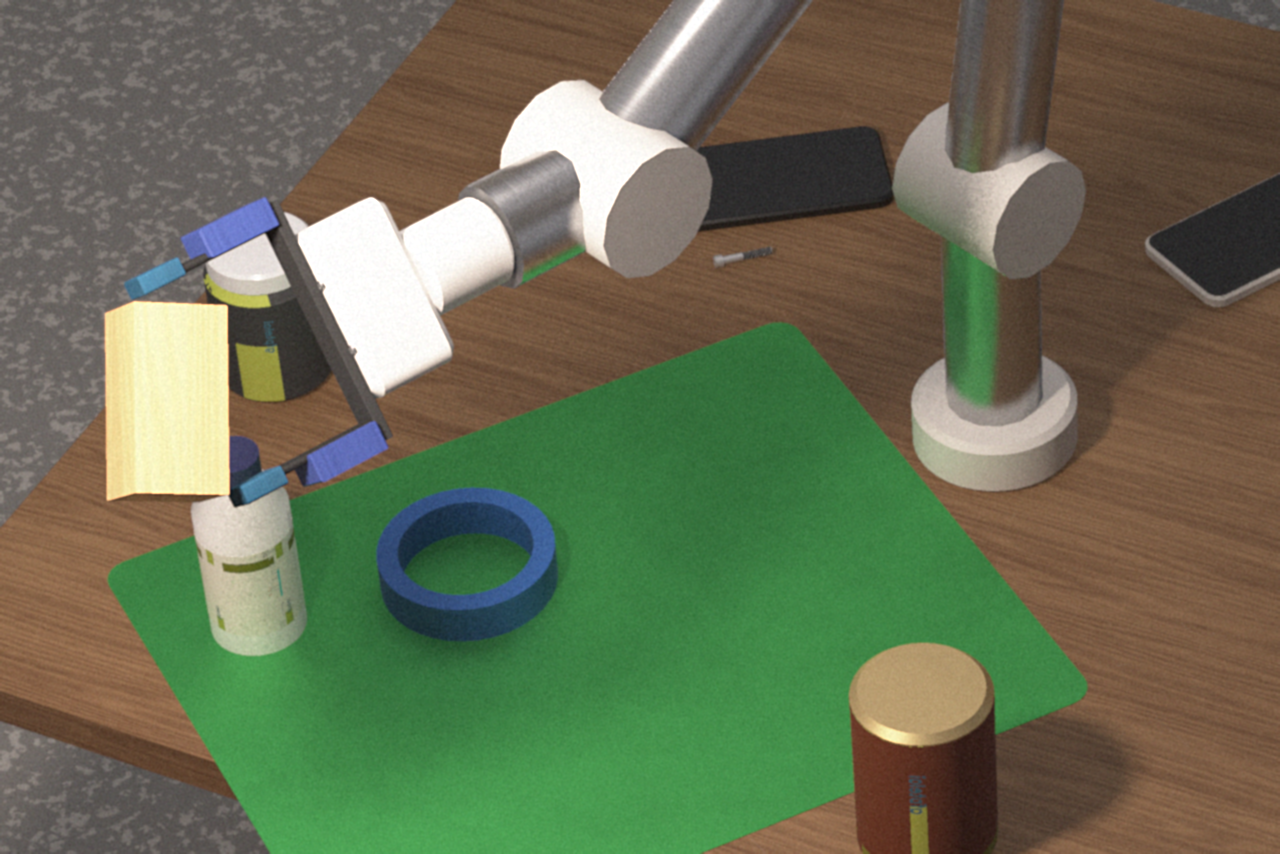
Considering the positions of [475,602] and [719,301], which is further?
[719,301]

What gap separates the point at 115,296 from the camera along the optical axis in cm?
389.5

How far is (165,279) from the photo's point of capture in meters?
2.28

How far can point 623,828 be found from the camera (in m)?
2.57

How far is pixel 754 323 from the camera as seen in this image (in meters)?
2.87

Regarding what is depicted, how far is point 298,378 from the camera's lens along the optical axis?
2829mm

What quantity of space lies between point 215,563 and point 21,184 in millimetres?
1424

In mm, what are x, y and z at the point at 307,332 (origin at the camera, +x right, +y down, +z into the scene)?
(-192, -55, 2814)

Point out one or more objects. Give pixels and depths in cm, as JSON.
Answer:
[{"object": "bottle", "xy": [250, 563], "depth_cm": 263.8}, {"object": "block", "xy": [167, 402], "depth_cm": 226.1}]

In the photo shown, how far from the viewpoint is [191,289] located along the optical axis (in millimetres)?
3895

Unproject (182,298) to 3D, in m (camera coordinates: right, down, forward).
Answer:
(-0.366, -0.103, 3.888)

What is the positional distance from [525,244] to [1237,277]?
657 millimetres

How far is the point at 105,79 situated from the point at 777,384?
1420 mm

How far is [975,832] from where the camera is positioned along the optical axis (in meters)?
2.50

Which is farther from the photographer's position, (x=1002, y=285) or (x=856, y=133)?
(x=856, y=133)

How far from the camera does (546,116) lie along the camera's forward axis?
2379mm

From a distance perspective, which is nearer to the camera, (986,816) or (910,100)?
(986,816)

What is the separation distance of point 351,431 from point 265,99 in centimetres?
179.6
